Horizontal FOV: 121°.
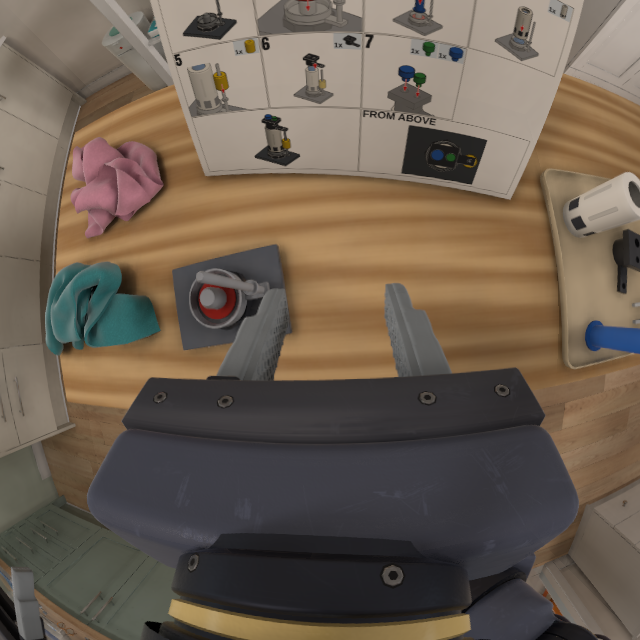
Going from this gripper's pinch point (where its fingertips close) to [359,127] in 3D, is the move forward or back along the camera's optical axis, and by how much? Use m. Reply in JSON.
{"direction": "forward", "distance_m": 0.127}

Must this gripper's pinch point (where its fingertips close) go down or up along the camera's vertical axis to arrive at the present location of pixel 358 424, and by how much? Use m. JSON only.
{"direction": "down", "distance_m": 0.033}

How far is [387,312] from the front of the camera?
14.8 cm

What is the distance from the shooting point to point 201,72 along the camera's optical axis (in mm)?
235

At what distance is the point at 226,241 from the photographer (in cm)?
37.7

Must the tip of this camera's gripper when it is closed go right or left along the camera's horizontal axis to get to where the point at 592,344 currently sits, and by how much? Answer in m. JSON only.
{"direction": "right", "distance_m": 0.391}

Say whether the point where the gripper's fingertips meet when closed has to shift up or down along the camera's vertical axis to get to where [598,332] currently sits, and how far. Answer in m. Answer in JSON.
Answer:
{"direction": "down", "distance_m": 0.027}

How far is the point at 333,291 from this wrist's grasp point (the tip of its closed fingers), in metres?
0.20

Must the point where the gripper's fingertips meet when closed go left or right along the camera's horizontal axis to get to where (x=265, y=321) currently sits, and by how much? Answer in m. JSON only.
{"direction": "left", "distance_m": 0.033}

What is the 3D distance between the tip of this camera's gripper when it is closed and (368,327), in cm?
20.6

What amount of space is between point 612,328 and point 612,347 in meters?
0.03

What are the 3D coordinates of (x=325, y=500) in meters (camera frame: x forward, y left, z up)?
(0.048, -0.001, -0.033)

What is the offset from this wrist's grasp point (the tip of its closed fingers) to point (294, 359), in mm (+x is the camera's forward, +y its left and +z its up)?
(209, 40, -59)

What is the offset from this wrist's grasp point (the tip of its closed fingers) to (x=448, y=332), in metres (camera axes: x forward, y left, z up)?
(0.189, -0.150, -0.025)

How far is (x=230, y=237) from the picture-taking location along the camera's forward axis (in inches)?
14.81

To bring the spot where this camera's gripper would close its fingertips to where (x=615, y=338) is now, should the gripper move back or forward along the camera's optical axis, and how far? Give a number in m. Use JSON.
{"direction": "forward", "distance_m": 0.101}

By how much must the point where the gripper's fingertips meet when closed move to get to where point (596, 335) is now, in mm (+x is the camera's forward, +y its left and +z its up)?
(142, -384, -32)

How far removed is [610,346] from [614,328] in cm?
2.5

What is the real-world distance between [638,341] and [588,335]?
100 mm

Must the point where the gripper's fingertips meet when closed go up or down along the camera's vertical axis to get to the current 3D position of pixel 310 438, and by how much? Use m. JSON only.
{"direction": "down", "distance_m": 0.035}
